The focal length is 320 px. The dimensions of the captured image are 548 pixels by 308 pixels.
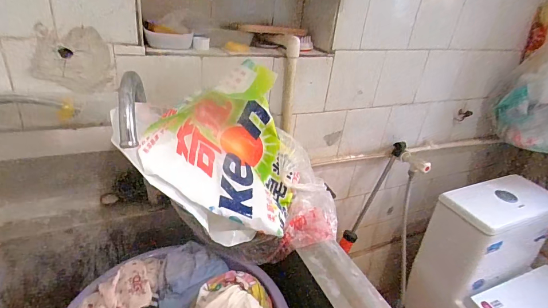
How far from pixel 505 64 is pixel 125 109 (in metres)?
0.925

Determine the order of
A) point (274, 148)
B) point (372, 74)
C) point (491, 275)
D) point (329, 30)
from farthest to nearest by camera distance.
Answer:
point (491, 275), point (372, 74), point (329, 30), point (274, 148)

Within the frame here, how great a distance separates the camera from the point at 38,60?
502 mm

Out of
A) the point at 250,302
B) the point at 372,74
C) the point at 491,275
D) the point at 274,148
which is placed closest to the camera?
the point at 250,302

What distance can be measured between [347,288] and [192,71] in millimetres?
460

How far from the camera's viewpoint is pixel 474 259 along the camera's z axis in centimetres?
86.0

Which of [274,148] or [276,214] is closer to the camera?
[276,214]

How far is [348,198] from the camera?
0.974 m

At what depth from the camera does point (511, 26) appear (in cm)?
80.9

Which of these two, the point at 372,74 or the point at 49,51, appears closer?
the point at 49,51

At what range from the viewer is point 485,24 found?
0.810m

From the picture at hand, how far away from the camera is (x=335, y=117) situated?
791 mm

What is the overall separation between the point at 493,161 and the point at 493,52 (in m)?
0.335

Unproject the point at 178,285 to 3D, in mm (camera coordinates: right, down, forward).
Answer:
(-152, 209, 506)

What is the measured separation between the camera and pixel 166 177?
47.1cm

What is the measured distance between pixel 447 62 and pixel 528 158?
1.266ft

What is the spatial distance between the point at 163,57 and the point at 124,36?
7.0 cm

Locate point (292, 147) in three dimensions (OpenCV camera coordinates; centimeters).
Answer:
(3.6, -1.3, 61.3)

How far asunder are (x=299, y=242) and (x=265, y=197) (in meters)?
0.096

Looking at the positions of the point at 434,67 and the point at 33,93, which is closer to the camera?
the point at 33,93

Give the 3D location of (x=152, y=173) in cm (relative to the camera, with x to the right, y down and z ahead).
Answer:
(-17.3, 2.7, 45.5)

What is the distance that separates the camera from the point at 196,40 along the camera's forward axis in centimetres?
61.1

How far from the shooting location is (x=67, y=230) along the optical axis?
52.5cm
